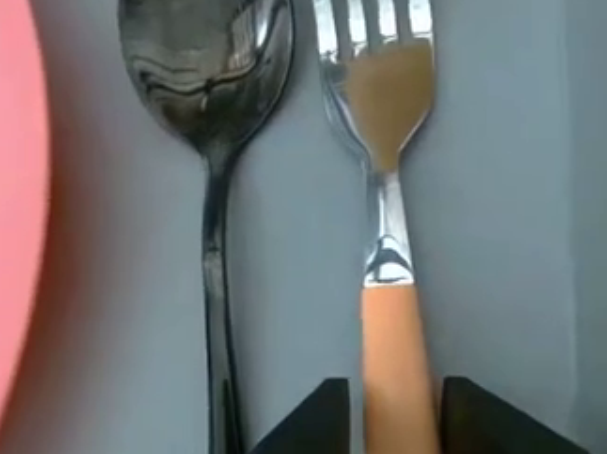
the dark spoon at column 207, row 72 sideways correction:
Left: 4 cm.
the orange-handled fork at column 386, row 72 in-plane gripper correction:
Left: 0 cm, up: 6 cm.
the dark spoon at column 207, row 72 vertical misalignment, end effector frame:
Up: 6 cm.
